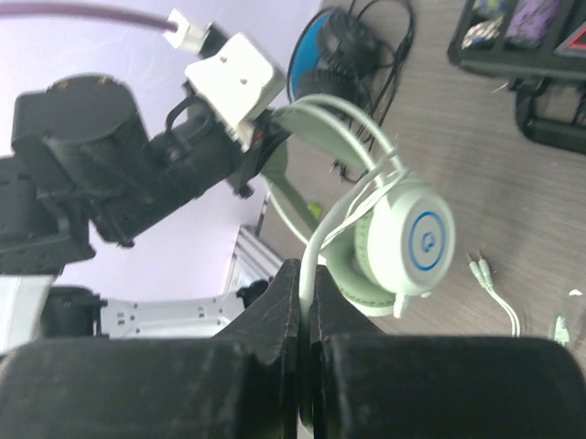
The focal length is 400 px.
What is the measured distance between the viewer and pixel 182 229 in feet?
2.869

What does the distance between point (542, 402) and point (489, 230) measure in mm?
466

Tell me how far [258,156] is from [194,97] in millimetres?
101

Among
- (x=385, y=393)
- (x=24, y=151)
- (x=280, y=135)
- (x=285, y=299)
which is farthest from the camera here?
(x=280, y=135)

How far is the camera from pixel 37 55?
2.081ft

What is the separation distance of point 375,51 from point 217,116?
0.389m

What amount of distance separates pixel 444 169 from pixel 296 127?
240 millimetres

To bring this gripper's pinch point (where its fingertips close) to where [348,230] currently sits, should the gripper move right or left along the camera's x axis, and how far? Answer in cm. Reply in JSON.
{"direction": "right", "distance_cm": 4.5}

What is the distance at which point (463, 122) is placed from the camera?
48.5cm

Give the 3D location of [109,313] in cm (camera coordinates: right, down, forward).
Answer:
(-24.3, 12.5, 53.6)

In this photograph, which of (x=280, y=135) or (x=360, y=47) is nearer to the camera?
(x=280, y=135)

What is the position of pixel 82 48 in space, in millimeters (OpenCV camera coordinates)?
(-340, -278, 661)

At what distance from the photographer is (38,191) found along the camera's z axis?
270 millimetres

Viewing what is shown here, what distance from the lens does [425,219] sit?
0.326m

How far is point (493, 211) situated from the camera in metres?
0.444

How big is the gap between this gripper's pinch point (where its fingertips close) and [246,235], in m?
0.780

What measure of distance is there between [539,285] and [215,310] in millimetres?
419

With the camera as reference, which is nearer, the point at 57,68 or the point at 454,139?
the point at 454,139

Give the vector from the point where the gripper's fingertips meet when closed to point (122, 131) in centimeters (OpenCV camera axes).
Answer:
(-11.2, -7.6, 10.7)

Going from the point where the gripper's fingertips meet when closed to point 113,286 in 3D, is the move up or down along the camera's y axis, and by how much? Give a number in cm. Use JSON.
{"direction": "down", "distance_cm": 12.0}

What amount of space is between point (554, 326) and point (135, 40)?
2.447ft

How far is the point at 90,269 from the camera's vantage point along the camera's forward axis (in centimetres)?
80.1

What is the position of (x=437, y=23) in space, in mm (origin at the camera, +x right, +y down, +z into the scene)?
(198, -269, 531)

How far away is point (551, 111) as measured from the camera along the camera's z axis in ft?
1.307

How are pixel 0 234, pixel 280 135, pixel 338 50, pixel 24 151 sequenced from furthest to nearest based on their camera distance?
pixel 338 50 → pixel 280 135 → pixel 0 234 → pixel 24 151

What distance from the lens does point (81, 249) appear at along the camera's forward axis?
29.8 cm

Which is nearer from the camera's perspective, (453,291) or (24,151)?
(24,151)
